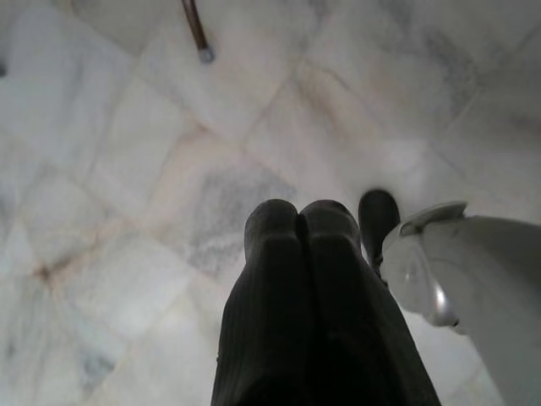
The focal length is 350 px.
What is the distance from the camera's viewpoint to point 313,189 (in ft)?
2.056

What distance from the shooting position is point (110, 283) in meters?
0.715

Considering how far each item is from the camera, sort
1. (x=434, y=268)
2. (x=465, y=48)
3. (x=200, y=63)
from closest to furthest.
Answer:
(x=434, y=268) → (x=465, y=48) → (x=200, y=63)

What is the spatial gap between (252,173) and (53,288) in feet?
1.652

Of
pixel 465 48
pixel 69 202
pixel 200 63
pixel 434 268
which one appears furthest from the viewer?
pixel 69 202

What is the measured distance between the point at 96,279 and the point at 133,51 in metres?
0.464

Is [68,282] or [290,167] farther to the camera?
[68,282]

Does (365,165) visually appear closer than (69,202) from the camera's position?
Yes

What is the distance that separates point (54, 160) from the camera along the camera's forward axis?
2.332ft

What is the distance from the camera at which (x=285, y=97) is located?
2.033 ft

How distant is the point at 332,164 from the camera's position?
61.7 cm

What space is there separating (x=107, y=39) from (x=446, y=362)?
0.874 m

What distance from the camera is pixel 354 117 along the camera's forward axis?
0.604m

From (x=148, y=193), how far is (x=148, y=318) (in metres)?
0.257

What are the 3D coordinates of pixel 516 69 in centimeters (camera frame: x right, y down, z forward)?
(39.0, -21.4, 55.9)

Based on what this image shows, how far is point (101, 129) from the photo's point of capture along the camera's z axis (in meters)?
0.685

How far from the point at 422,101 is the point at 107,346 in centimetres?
78.0

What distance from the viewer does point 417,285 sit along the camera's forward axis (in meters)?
0.288

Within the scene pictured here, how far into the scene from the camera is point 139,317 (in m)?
0.711

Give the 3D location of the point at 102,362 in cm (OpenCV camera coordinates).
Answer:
(-36.7, 34.2, 73.8)

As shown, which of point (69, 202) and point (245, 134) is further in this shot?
point (69, 202)

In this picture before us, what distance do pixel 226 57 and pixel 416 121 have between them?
35.4 cm

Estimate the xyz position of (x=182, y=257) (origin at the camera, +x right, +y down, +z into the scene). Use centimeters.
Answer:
(-18.1, 10.8, 68.2)
